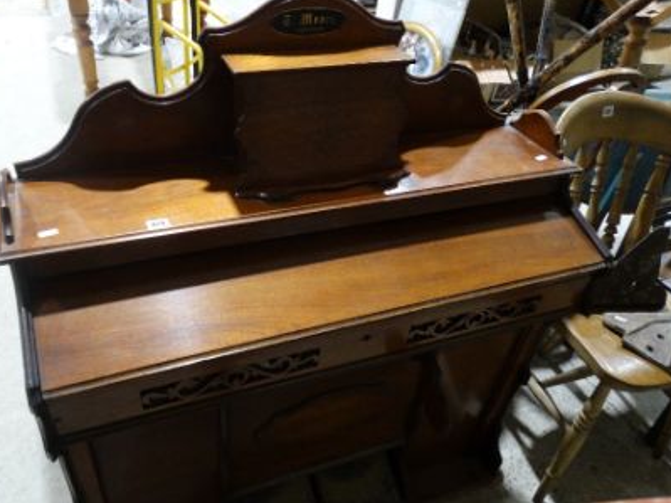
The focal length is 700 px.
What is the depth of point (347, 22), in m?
1.393
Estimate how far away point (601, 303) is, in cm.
177.2
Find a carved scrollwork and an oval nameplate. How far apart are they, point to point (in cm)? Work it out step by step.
Carved scrollwork: pixel (229, 379), depth ≈ 134.6 cm
Oval nameplate: pixel (308, 21), depth ≈ 136.8 cm
Gap across the image ≈ 71.5 cm
Depth gap = 136.8 - 134.6 = 2.2 cm
Total distance = sqrt(gap across the image^2 + depth gap^2) = sqrt(71.5^2 + 2.2^2) = 71.5 cm
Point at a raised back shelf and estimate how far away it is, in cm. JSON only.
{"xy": [268, 148], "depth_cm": 140.3}
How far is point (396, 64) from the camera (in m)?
1.403
